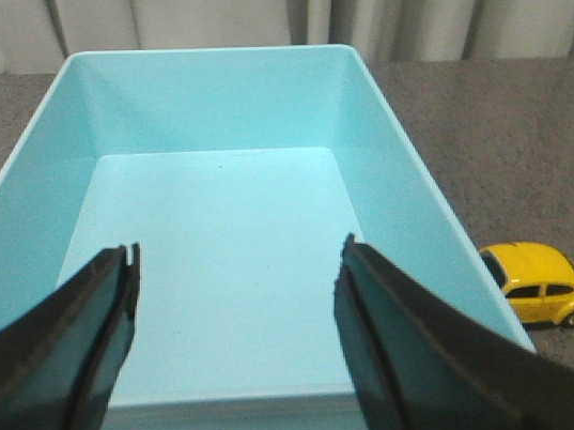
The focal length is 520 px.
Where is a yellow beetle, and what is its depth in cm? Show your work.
Location: (533, 273)
Endpoints: (527, 242), (527, 322)
Apparent size = 322 - 242 = 80 px
True size ≈ 4.9 cm
Distance from the camera = focal length * true size / apparent size = 520 * 4.9 / 80 = 31.9 cm
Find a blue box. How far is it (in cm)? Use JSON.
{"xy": [238, 160], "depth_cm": 47.9}
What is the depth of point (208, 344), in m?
0.317
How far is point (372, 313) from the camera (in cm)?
9.8
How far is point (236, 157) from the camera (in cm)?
48.4
